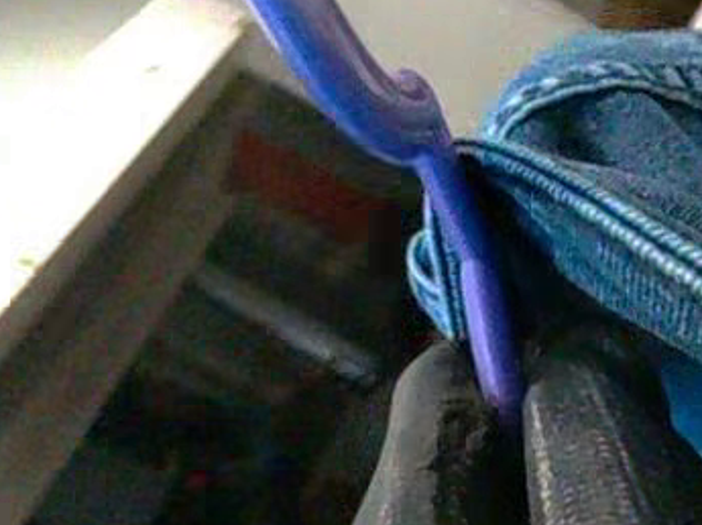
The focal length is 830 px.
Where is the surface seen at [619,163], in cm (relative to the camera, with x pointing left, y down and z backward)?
(-3.2, -1.2, -9.5)

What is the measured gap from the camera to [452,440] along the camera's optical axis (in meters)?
0.069

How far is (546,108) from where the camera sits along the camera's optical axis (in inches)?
3.85

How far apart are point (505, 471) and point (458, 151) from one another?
33 millimetres

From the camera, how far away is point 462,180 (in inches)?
3.26

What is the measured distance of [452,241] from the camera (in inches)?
3.40

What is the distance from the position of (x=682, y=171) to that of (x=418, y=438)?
0.048m

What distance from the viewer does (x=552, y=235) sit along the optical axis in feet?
0.268

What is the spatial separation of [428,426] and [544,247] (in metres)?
0.025

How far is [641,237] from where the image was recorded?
7.2 centimetres

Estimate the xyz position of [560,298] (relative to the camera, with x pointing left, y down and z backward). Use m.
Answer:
(-0.023, 0.004, -0.088)

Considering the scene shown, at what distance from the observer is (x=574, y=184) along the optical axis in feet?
0.253

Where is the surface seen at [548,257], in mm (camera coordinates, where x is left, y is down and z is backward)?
(-21, -1, -85)

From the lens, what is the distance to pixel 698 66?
0.108 meters

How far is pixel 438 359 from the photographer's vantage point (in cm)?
8.6
